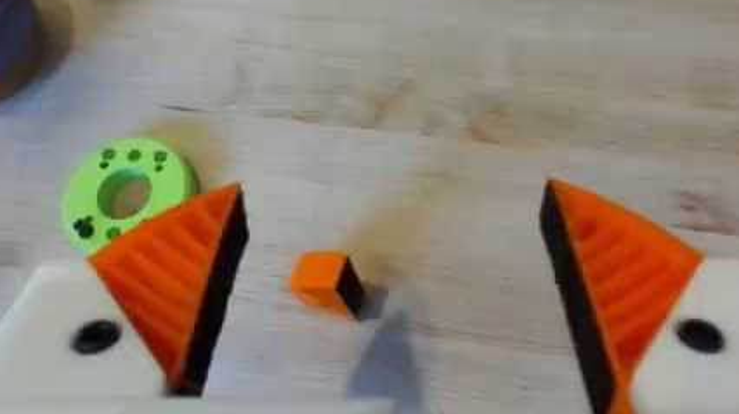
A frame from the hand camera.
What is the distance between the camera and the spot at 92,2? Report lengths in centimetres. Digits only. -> 52.6
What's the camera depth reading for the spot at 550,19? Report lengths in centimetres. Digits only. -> 47.3
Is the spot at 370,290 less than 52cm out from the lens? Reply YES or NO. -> YES
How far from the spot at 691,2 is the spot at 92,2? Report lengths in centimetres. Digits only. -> 47.9
